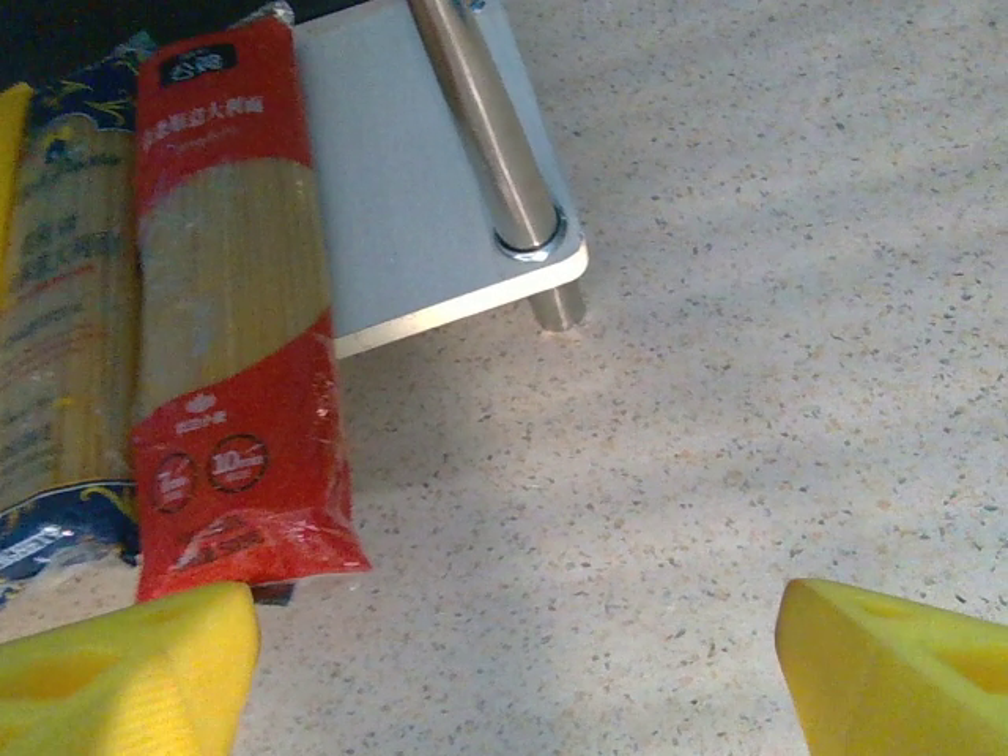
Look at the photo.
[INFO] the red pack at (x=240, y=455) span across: 7.7cm
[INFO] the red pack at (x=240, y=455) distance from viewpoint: 20.8cm
